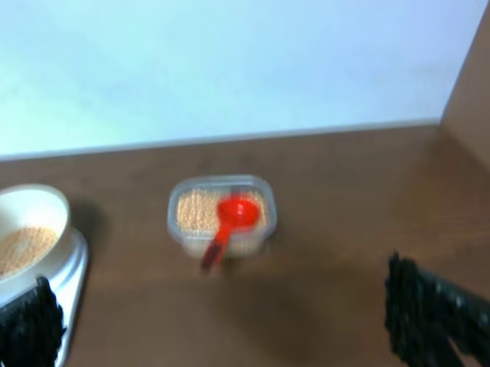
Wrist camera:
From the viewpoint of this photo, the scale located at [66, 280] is 469 mm away.
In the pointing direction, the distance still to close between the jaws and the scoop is 368 mm.
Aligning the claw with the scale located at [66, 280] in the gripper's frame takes 206 mm to the left and 252 mm down.
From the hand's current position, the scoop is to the right.
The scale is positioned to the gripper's left.
